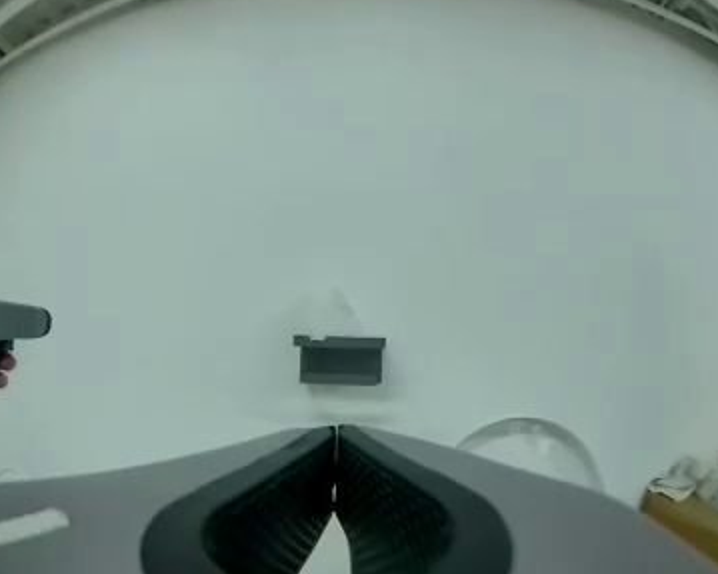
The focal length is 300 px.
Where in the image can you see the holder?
(339, 361)

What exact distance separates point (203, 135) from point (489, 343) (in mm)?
975

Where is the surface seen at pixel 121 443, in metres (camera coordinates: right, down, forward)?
(-0.651, 0.434, 0.642)

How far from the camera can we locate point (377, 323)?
2.292 ft

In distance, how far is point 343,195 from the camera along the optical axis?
2.441 feet

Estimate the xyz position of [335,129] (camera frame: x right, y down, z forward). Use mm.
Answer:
(-64, -440, 782)

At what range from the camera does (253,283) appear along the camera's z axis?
0.71 meters

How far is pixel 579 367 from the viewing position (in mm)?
661

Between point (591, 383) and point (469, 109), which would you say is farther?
point (469, 109)

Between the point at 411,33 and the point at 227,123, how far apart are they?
69.6cm

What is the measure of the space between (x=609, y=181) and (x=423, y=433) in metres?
0.90

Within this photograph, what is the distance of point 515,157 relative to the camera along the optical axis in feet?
2.50

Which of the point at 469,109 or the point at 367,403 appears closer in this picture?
the point at 367,403

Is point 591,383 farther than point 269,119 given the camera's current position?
No

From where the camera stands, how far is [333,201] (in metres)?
0.74

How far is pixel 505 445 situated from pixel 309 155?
0.88m

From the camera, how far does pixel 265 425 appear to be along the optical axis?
2.155 feet

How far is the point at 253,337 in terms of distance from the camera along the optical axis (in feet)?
2.26
